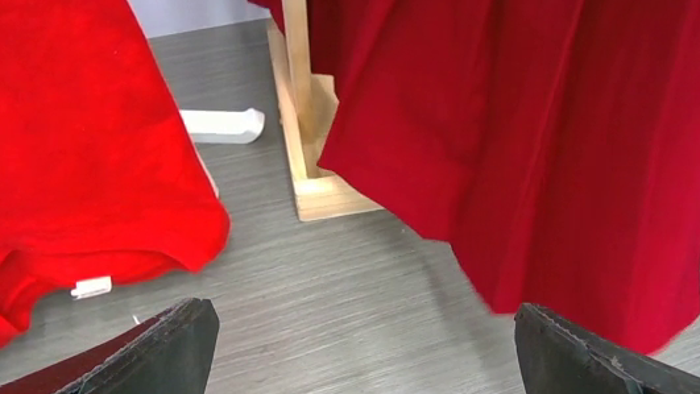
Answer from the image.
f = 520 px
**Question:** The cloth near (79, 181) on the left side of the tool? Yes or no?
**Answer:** Yes

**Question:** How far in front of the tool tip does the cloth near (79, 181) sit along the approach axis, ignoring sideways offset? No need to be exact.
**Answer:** 17 cm

